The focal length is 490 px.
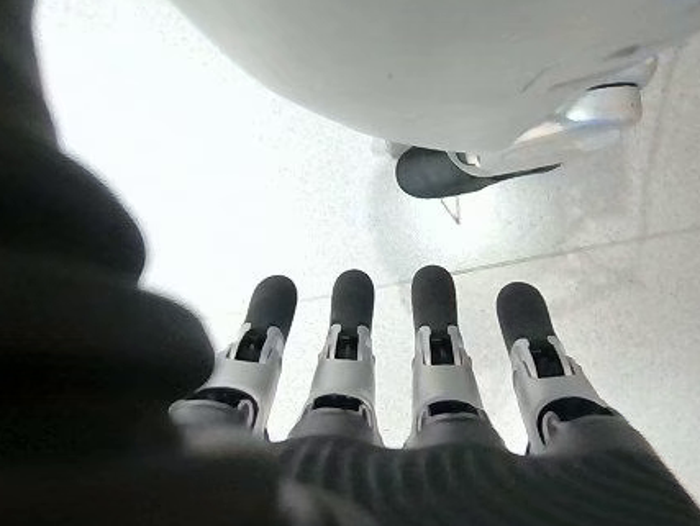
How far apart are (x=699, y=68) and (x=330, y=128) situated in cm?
35.5

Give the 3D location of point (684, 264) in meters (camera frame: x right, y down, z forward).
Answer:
(0.336, 0.002, 0.490)

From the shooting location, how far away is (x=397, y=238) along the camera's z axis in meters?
0.545

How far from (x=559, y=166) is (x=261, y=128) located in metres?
0.318

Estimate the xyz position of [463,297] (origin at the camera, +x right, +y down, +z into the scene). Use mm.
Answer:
(126, 38, 542)

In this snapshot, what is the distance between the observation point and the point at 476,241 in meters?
0.530

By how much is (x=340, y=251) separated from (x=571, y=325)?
266 mm

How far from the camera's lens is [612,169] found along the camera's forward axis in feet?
1.611

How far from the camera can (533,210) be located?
20.18 inches

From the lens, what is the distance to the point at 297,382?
23.35 inches

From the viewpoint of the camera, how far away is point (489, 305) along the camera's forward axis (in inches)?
21.19

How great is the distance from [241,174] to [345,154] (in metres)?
0.121

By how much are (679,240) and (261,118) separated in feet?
1.478

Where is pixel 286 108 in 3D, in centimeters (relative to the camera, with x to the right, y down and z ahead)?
(-6.9, -16.6, 54.4)

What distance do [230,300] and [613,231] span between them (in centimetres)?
43.2

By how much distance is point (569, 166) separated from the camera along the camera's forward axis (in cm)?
49.8

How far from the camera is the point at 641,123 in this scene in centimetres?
47.8

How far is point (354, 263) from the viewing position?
0.558 metres
